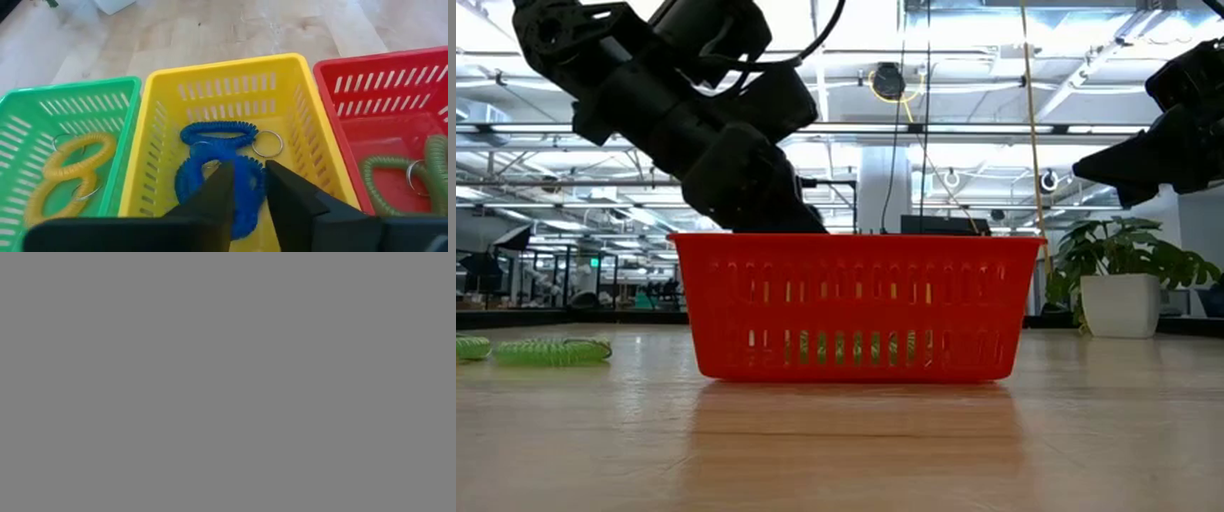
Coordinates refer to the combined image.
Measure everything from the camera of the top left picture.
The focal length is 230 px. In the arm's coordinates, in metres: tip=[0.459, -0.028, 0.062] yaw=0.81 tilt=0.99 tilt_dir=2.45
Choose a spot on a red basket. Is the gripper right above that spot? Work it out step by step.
Red basket: pixel (392, 126)
Where the gripper would land: (249, 199)
Offset right in the picture ≈ 0.115 m
Offset up in the picture ≈ 0.056 m
Picture right, in the arm's axes = (cos(yaw), sin(yaw)) = (cos(0.81), sin(0.81)) = (0.689, 0.724)
Picture up, in the arm's axes = (-sin(yaw), cos(yaw)) = (-0.724, 0.689)
Move = offset right * picture right + offset up * picture up = 0.115 * (0.689, 0.724) + 0.056 * (-0.724, 0.689) = (0.039, 0.122) m
Goal = tip + move = (0.459, -0.028) + (0.039, 0.122) = (0.498, 0.094) m
Distance to move = sqrt(0.039^2 + 0.122^2) = 0.128 m
Lined up (within 0.02 m)? 0.128 >= 0.02, so no
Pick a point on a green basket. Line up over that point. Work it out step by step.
Green basket: pixel (105, 96)
Where the gripper would land: (249, 199)
Offset right in the picture ≈ -0.108 m
Offset up in the picture ≈ 0.076 m
Picture right, in the arm's axes = (cos(yaw), sin(yaw)) = (cos(0.81), sin(0.81)) = (0.689, 0.724)
Picture up, in the arm's axes = (-sin(yaw), cos(yaw)) = (-0.724, 0.689)
Move = offset right * picture right + offset up * picture up = -0.108 * (0.689, 0.724) + 0.076 * (-0.724, 0.689) = (-0.129, -0.026) m
Goal = tip + move = (0.459, -0.028) + (-0.129, -0.026) = (0.330, -0.054) m
Distance to move = sqrt((-0.129)^2 + (-0.026)^2) = 0.132 m
Lined up before the move (within 0.02 m)? 0.132 >= 0.02, so no
